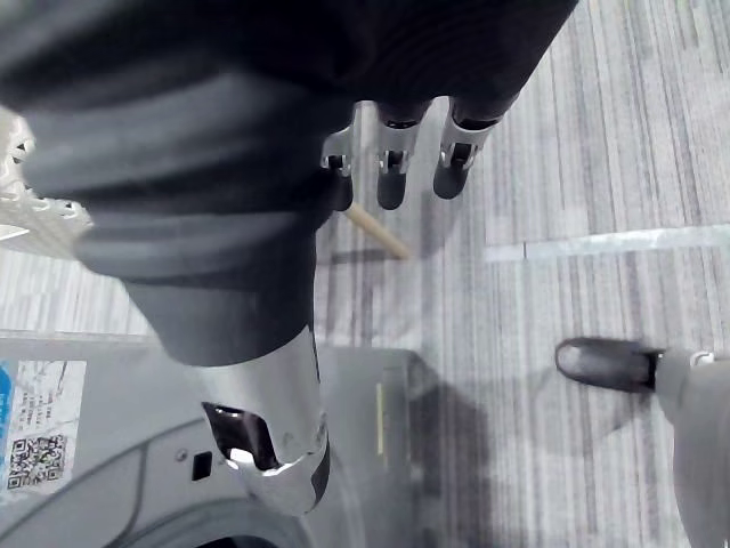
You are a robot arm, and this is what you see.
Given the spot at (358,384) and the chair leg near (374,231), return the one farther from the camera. the chair leg near (374,231)
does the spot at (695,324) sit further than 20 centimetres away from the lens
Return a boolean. true
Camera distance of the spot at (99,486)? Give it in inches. 7.1 inches
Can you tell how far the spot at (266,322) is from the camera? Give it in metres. 0.079 metres
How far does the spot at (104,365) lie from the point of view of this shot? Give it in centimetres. 18.8 centimetres
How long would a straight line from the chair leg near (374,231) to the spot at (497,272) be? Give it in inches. 8.7 inches
